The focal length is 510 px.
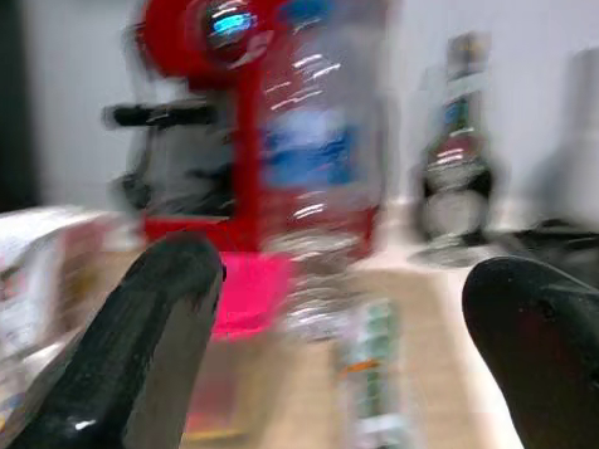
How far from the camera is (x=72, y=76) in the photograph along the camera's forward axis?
0.793 meters

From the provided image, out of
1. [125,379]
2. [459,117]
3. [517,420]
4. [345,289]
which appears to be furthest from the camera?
[459,117]

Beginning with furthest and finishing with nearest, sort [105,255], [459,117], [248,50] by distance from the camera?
1. [459,117]
2. [248,50]
3. [105,255]

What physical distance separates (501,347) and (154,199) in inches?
21.26

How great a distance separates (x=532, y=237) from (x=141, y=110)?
1.591 ft

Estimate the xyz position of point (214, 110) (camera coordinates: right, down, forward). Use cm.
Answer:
(-9.5, -12.8, 57.1)

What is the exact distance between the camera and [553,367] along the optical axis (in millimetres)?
72

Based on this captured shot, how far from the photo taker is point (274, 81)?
0.318 metres

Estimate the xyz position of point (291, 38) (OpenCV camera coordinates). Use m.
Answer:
(-0.005, -0.116, 0.318)

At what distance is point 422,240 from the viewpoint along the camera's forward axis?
598mm

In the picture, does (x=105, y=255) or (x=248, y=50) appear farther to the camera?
(x=248, y=50)

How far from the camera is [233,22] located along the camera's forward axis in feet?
1.558

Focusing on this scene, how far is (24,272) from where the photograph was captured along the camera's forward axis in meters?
0.204

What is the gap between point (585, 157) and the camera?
47.6 cm

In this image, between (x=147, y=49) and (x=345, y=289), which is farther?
(x=147, y=49)

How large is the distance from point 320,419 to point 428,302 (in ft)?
0.638

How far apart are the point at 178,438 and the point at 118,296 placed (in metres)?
0.024

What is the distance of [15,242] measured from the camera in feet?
0.666

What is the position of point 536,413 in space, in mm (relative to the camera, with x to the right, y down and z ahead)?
(36, 29, 78)

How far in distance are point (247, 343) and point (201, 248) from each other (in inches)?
4.34

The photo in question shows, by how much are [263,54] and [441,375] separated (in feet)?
1.107

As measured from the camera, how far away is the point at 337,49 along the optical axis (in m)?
0.317

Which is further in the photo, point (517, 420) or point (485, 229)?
point (485, 229)
